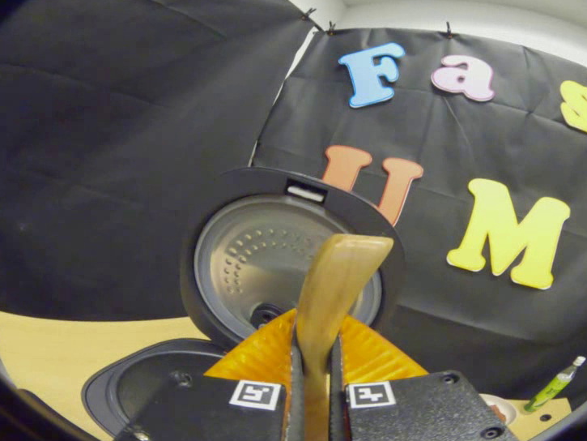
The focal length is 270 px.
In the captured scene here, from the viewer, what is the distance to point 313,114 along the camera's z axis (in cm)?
85.4

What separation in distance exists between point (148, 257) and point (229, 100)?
75.9cm

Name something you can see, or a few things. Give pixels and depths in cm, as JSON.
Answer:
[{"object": "spoon", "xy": [329, 299], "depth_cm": 10.0}]

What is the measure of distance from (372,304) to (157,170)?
968mm

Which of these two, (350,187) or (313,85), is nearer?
(350,187)

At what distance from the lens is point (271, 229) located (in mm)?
236

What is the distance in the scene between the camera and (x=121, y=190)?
0.905 m

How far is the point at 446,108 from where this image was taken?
67.0 cm

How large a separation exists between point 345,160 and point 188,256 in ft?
2.116

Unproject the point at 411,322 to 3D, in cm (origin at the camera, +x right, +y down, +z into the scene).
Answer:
(32.7, 33.0, 62.5)

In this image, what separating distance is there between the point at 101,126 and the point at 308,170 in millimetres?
892

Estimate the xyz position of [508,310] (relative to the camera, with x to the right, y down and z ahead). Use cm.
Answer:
(58.6, 29.5, 48.8)

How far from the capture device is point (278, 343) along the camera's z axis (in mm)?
105

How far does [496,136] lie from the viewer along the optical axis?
22.90 inches

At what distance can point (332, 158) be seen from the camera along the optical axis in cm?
79.3

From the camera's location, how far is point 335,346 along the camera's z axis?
98mm

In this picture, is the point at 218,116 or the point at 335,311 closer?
the point at 335,311

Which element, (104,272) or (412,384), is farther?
(104,272)
